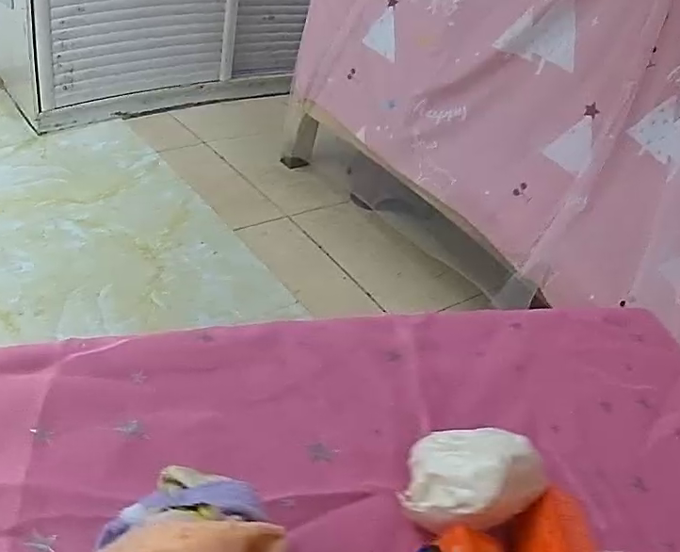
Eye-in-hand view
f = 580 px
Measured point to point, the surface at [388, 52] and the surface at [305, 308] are 739mm apart.
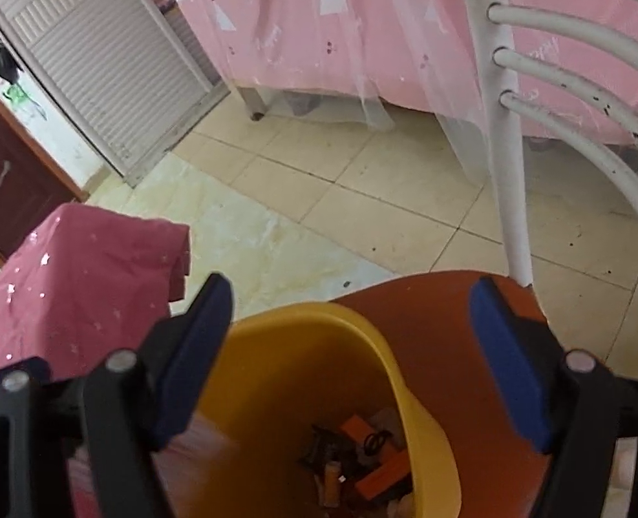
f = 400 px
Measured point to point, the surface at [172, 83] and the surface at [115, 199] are 779mm apart.
